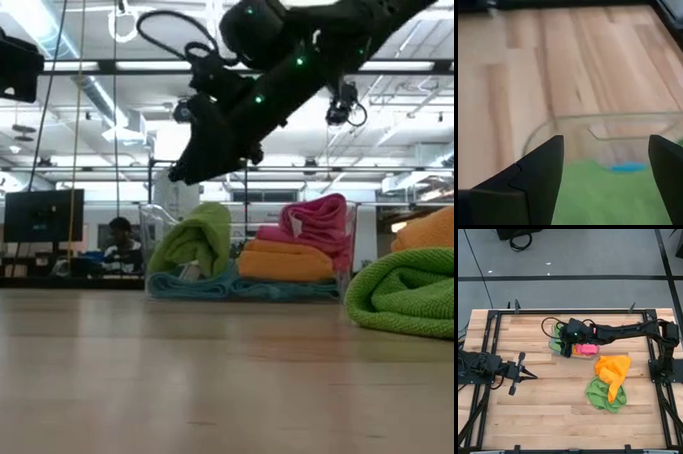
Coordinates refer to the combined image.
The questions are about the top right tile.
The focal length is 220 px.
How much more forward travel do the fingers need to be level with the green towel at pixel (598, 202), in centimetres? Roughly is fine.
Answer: 5
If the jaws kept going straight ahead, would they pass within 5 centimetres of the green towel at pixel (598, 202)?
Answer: Nope.
